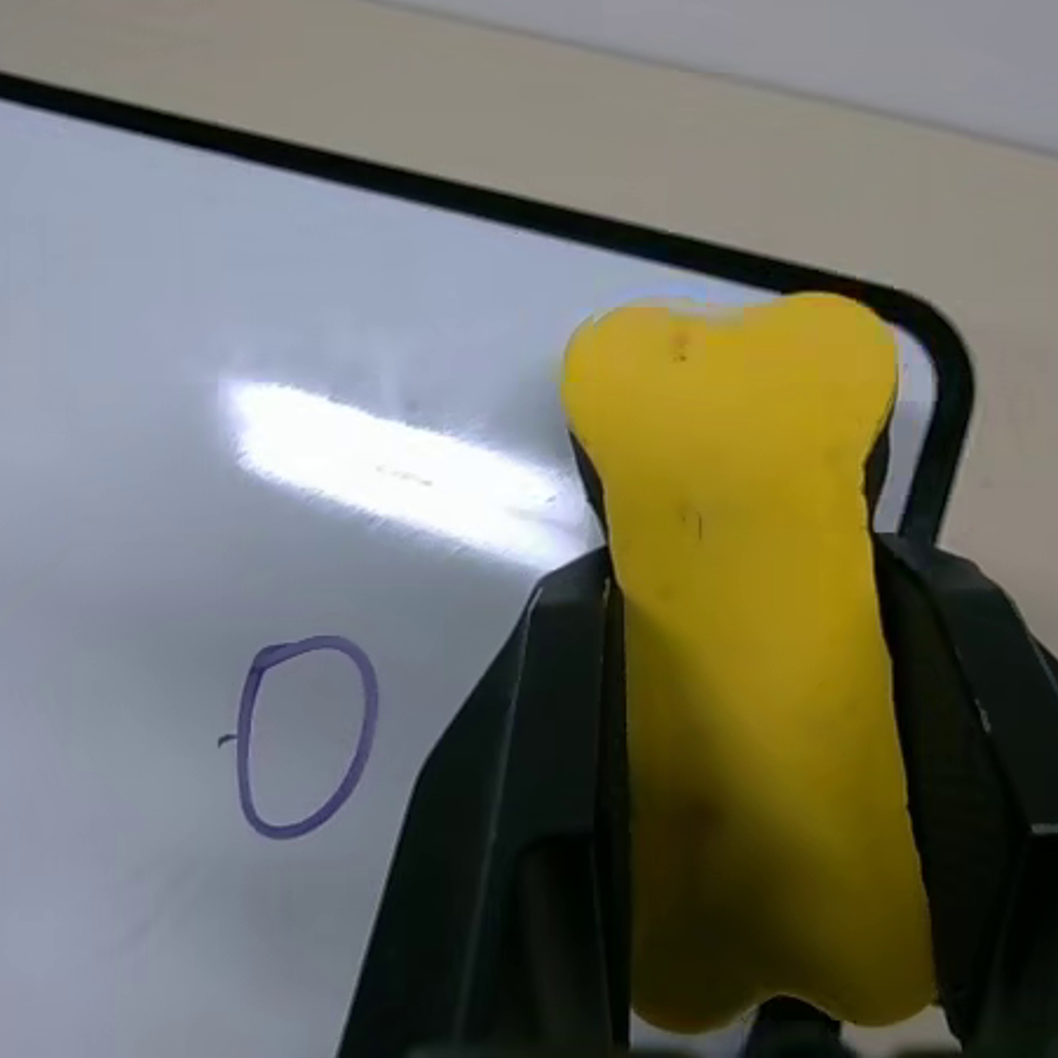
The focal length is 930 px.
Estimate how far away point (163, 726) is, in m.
0.13
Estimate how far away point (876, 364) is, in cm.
9.7
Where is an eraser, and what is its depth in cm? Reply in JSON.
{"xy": [742, 636], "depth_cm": 8.6}
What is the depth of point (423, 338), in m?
0.14
